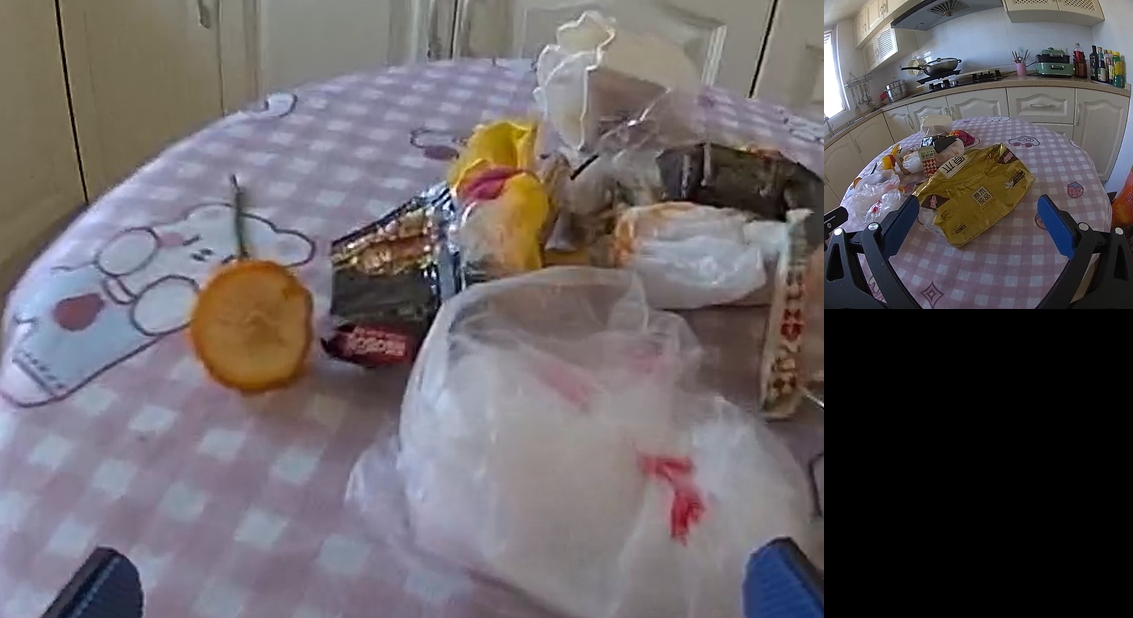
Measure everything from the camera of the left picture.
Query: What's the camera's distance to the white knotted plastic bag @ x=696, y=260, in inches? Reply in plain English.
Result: From the viewpoint of this photo, the white knotted plastic bag @ x=696, y=260 is 9.5 inches away.
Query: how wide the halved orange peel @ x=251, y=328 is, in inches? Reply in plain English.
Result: In reality, the halved orange peel @ x=251, y=328 is 1.6 inches wide.
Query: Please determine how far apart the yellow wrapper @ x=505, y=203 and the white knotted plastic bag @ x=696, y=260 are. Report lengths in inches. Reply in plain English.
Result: distance from the yellow wrapper @ x=505, y=203 to the white knotted plastic bag @ x=696, y=260 is roughly 2.7 inches
